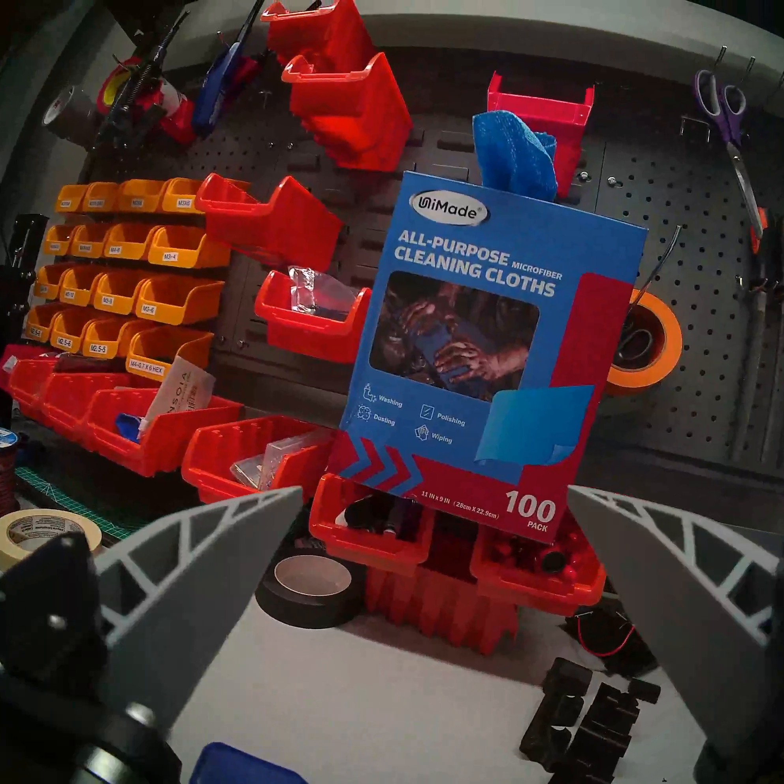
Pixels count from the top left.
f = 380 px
Would you be wrong to say the black pegboard near column 675, row 178 is in neither the centre nor the left of the picture?
Options: yes | no

no

Suppose the blue cloth near column 514, row 156 gets bumped leftward in the photo. Does that move it toward the centre?
Options: no | yes

yes

